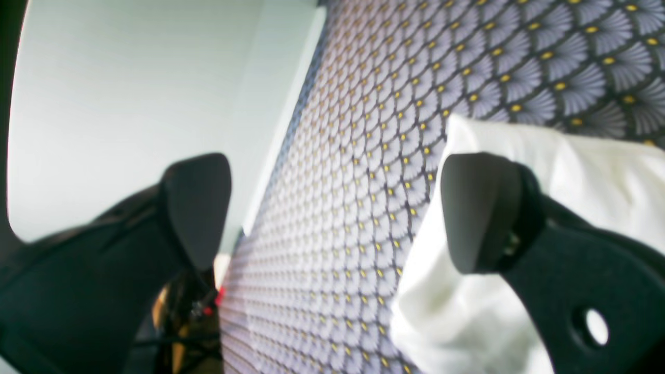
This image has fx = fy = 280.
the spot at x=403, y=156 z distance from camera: 295 mm
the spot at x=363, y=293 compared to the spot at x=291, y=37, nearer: the spot at x=363, y=293
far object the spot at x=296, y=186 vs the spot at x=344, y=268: the spot at x=296, y=186
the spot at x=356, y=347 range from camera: 312 mm
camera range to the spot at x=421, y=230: 254 mm
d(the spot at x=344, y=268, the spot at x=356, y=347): 88 mm
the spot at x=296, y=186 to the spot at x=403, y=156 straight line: 292 mm
